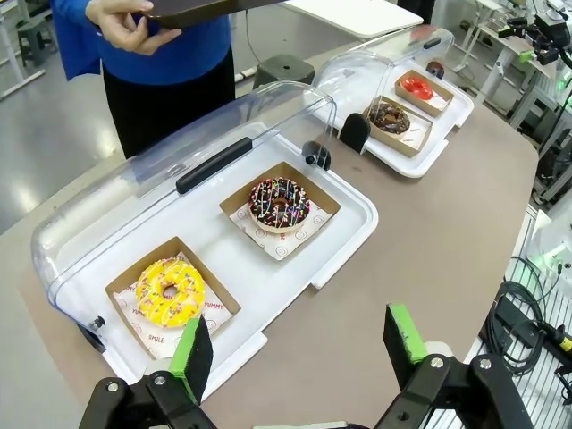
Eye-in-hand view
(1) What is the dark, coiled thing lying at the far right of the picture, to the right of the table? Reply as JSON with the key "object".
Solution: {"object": "cable"}
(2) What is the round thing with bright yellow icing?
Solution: It is a donut with sprinkles on top.
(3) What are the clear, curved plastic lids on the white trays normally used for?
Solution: They are normally used to cover food and keep it fresh and clean while still letting people see it.
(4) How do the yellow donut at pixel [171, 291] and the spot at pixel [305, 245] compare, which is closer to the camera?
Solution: yellow donut at pixel [171, 291]
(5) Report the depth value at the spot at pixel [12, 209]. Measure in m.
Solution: 1.405
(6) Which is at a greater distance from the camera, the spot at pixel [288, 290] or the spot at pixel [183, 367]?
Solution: spot at pixel [288, 290]
